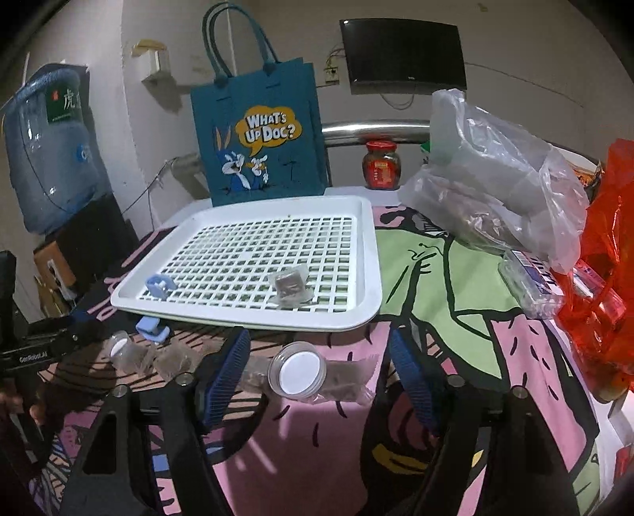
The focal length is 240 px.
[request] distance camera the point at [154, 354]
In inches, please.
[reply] 7.3 in
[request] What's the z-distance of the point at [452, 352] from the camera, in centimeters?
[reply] 16.5 cm
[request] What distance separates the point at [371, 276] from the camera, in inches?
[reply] 8.0 in
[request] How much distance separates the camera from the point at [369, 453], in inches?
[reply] 4.5 in
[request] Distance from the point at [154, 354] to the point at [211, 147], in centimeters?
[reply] 43.5 cm
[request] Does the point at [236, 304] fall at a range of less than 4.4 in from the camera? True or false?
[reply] false
